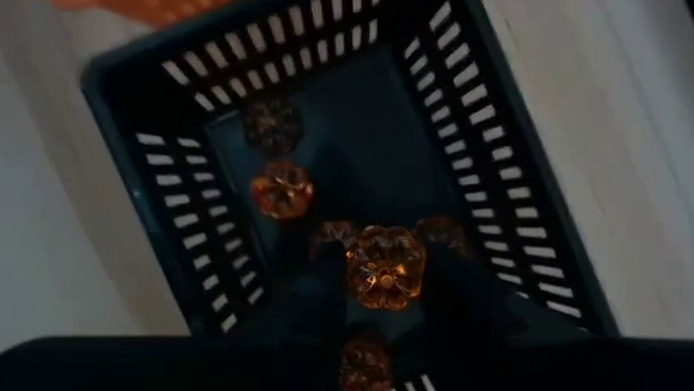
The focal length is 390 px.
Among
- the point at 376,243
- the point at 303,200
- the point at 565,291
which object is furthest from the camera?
the point at 303,200

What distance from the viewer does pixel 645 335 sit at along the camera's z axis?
0.571 feet

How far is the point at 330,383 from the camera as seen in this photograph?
71 mm

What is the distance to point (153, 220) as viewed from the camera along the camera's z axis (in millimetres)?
107

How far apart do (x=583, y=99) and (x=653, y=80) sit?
34 mm

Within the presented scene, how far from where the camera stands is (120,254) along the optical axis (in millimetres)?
162

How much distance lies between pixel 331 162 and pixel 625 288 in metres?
0.14

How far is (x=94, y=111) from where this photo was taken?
4.15 inches

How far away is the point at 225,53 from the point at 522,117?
0.09m

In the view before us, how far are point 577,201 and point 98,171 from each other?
207 millimetres

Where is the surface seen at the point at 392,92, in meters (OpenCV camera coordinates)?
(0.019, -0.043, 0.164)

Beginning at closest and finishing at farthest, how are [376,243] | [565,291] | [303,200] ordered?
[376,243], [565,291], [303,200]

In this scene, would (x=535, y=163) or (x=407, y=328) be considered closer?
(x=535, y=163)

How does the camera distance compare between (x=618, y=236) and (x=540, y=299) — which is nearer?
(x=540, y=299)

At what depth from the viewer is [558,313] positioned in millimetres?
135

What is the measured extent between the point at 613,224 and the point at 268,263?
0.500ft

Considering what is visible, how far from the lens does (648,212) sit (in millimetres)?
174

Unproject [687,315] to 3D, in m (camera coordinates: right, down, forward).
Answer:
(0.153, 0.054, 0.175)

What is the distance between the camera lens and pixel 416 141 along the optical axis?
165 millimetres

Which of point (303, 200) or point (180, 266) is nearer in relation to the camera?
point (180, 266)

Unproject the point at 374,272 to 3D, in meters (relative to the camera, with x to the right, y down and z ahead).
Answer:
(0.007, 0.020, 0.100)

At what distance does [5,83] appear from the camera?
158 millimetres
